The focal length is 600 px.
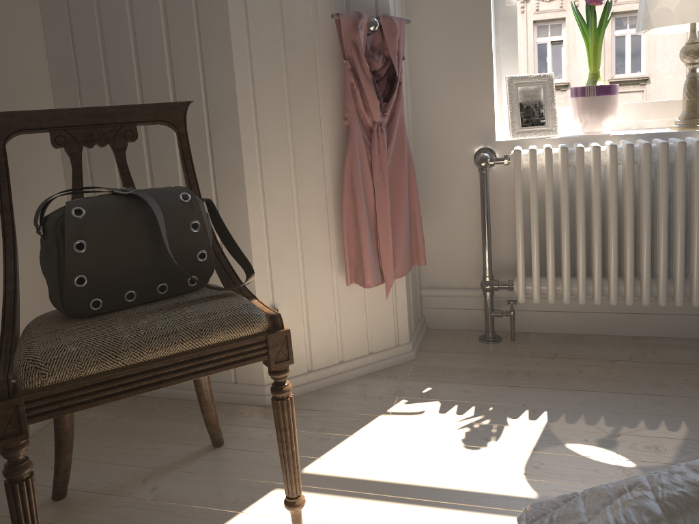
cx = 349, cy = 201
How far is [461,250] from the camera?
2.21m

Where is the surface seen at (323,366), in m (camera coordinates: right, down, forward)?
(-0.08, 0.51, 1.87)

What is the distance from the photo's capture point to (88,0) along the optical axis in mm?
1729

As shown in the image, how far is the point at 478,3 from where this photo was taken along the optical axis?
205cm

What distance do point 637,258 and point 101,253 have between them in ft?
5.39

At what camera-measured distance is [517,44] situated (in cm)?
227

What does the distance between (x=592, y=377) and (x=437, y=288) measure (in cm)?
63

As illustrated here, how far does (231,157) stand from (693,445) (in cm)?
137

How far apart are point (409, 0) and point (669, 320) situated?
4.63 feet

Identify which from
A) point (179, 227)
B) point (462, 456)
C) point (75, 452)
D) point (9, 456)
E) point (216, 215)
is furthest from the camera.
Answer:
point (75, 452)

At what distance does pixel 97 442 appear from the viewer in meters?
1.63

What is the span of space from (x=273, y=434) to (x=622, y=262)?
4.06ft

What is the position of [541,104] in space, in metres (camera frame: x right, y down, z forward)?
(0.68, -0.34, 2.12)

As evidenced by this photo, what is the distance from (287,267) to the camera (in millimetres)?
1775

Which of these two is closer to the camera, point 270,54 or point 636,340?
point 270,54

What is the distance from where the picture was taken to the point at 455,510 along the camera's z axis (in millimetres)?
1257

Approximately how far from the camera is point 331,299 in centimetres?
186

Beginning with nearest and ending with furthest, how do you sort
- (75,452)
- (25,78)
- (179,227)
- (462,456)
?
(179,227)
(462,456)
(75,452)
(25,78)

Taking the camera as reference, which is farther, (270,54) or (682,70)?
(682,70)

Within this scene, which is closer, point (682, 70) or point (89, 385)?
point (89, 385)

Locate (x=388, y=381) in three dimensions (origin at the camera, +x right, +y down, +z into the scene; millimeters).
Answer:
(119, 559, 1865)

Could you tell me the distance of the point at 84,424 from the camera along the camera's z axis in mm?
1736

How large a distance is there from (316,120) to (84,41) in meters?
0.71
